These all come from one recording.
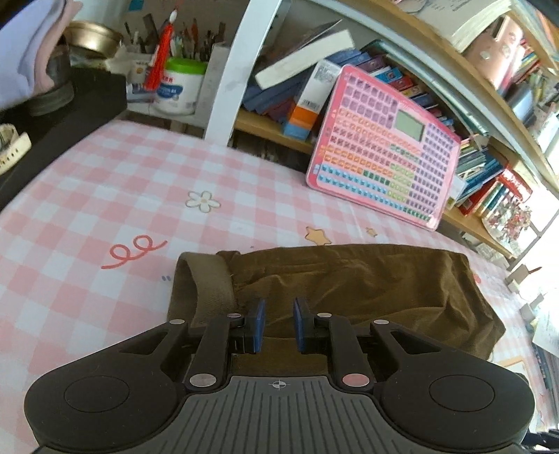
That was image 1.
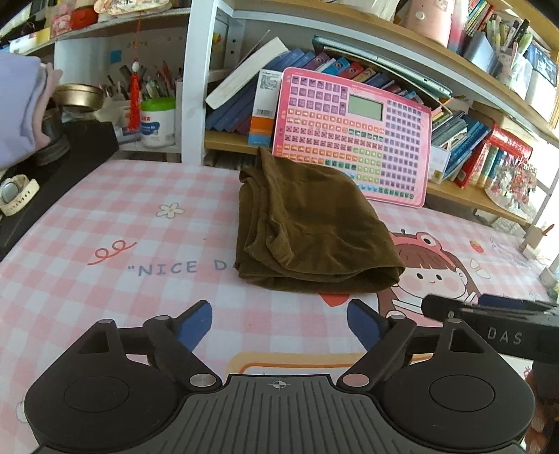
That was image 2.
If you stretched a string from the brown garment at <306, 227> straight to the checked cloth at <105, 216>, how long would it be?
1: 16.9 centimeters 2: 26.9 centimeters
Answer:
2
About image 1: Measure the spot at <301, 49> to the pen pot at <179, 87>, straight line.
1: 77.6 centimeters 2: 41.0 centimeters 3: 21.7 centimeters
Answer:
3
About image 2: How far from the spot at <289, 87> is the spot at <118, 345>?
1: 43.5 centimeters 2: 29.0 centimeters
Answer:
1
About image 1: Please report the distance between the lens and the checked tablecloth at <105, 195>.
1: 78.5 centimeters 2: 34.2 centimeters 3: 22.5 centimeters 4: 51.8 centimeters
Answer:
3
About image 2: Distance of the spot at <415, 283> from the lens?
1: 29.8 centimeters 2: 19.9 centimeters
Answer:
1
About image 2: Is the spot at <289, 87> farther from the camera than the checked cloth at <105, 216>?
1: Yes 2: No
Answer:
1
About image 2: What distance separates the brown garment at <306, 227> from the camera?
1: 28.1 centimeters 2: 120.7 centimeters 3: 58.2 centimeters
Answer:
1
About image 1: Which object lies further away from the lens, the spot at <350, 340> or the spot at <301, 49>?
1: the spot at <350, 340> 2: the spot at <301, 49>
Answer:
2
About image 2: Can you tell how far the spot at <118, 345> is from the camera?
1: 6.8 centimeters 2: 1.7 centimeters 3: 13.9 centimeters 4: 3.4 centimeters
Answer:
1
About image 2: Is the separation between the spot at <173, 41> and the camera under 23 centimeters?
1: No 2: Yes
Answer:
1
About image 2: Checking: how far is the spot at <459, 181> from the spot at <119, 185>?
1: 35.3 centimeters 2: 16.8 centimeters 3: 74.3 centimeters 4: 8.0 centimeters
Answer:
3
